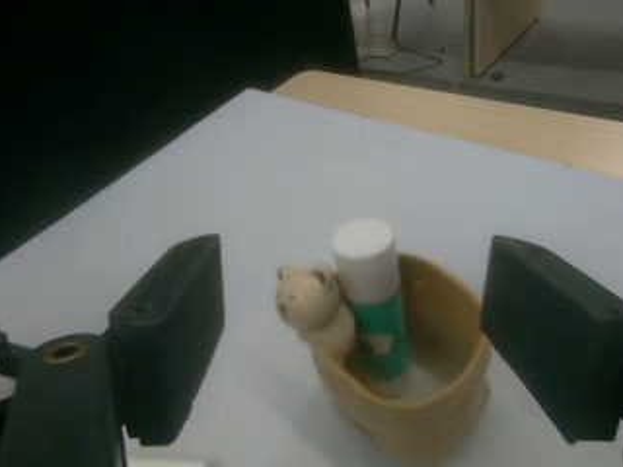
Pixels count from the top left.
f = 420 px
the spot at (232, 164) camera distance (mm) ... 437
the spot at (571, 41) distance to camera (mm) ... 1756
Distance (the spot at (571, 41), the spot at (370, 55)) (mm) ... 879
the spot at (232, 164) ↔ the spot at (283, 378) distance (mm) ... 250
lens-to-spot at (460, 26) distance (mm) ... 2104
